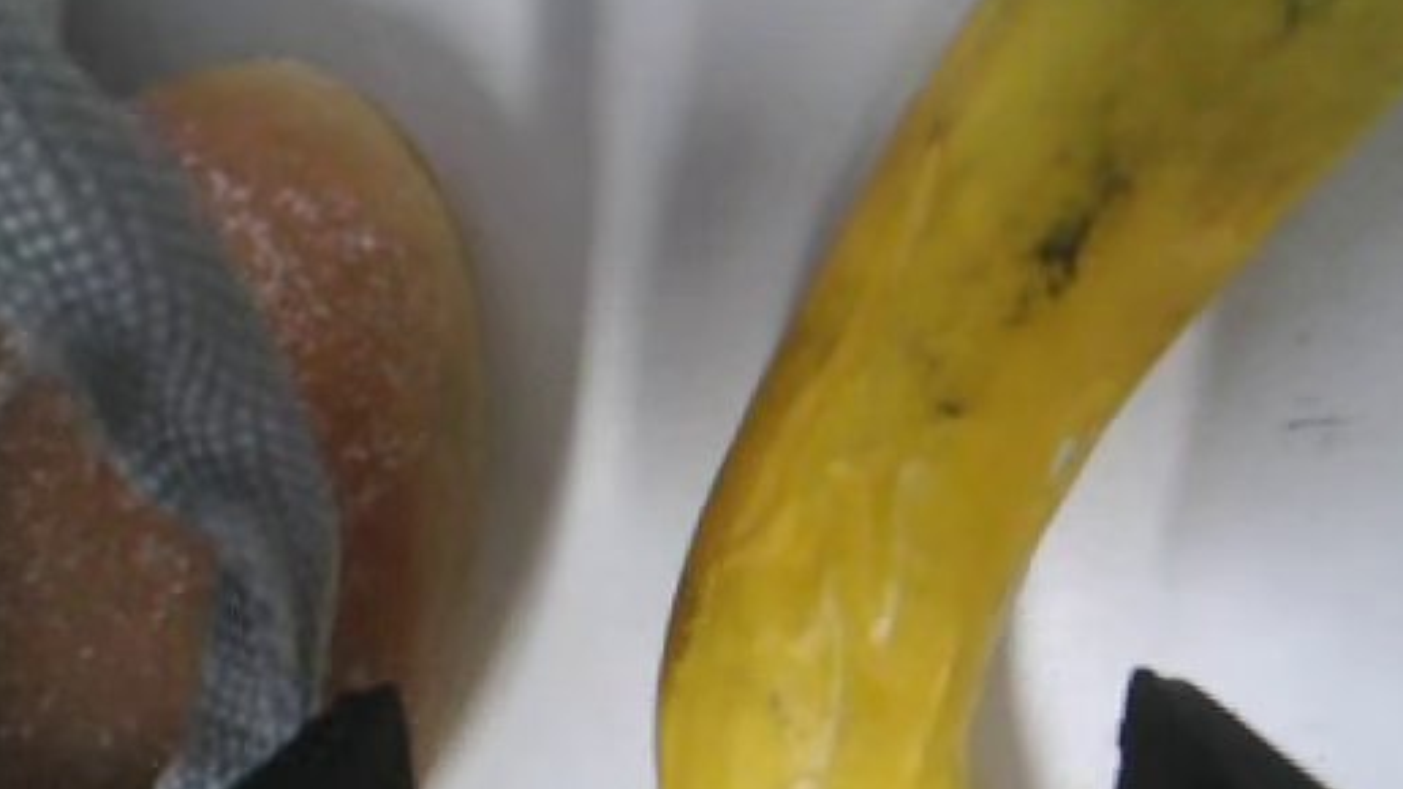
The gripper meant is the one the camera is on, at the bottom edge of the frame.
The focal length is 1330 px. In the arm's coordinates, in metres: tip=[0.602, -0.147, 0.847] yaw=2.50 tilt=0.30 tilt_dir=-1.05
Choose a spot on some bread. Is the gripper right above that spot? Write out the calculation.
Bread: pixel (55, 597)
Going straight down, the gripper lands at: (801, 699)
Error right in the image ≈ -0.070 m
Error up in the image ≈ 0.013 m
Image right, in the arm's axes = (cos(yaw), sin(yaw)) = (cos(2.50), sin(2.50)) = (-0.801, 0.598)
Image up, in the arm's axes = (-sin(yaw), cos(yaw)) = (-0.598, -0.801)
Move = error right × image right + error up × image up = -0.070 × (-0.801, 0.598) + 0.013 × (-0.598, -0.801) = (0.048, -0.052) m
Target = tip + move = (0.602, -0.147) + (0.048, -0.052) = (0.650, -0.199) m
Distance to move = √(0.048² + (-0.052)²) = 0.071 m
Lined up (within 0.02 m)? 0.071 ≥ 0.02, so no
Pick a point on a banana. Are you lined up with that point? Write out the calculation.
Banana: pixel (1167, 61)
Going straight down, the gripper lands at: (801, 699)
Error right in the image ≈ 0.031 m
Error up in the image ≈ 0.063 m
Image right, in the arm's axes = (cos(yaw), sin(yaw)) = (cos(2.50), sin(2.50)) = (-0.801, 0.598)
Image up, in the arm's axes = (-sin(yaw), cos(yaw)) = (-0.598, -0.801)
Move = error right × image right + error up × image up = 0.031 × (-0.801, 0.598) + 0.063 × (-0.598, -0.801) = (-0.063, -0.032) m
Target = tip + move = (0.602, -0.147) + (-0.063, -0.032) = (0.539, -0.179) m
Distance to move = √((-0.063)² + (-0.032)²) = 0.071 m
Lined up (within 0.02 m)? 0.071 ≥ 0.02, so no
